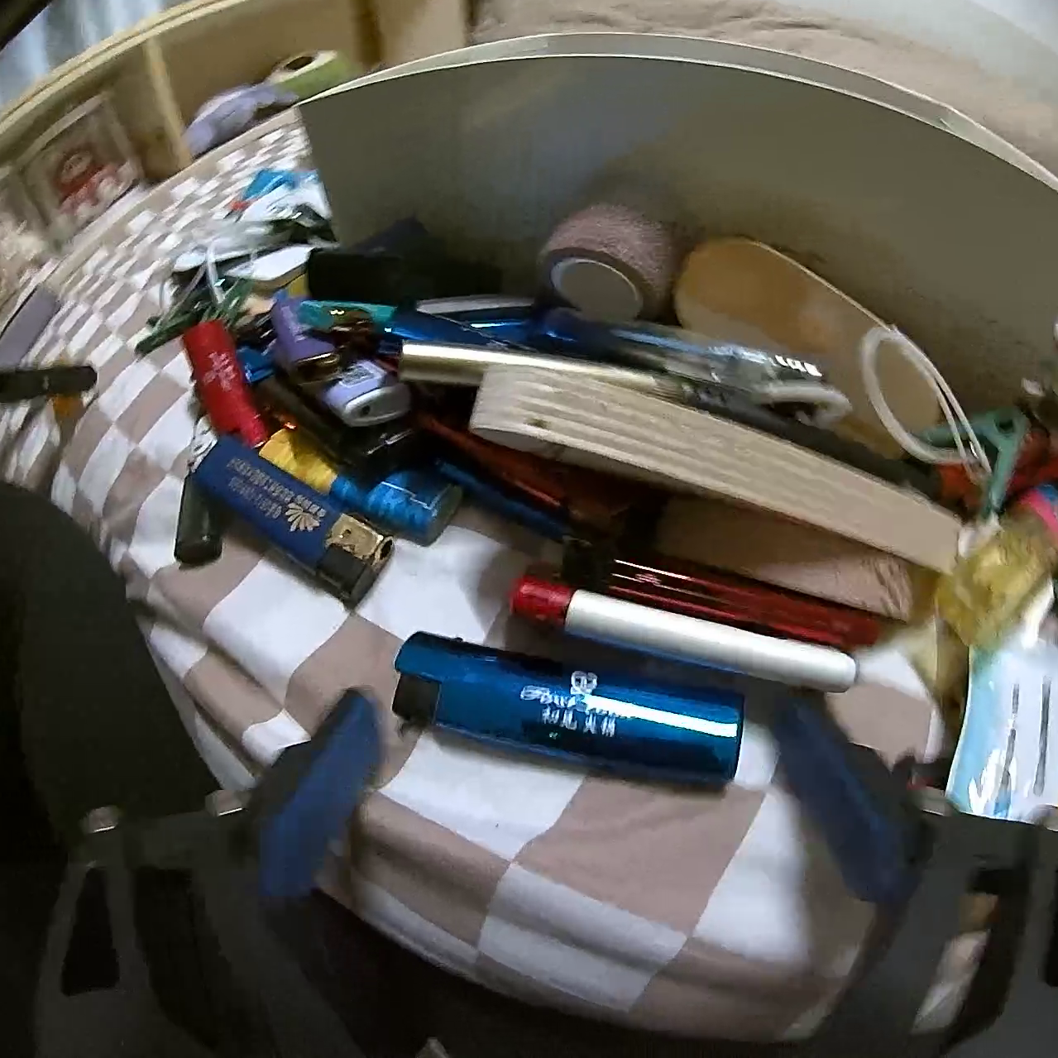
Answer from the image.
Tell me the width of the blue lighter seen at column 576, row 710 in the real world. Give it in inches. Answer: 0.8
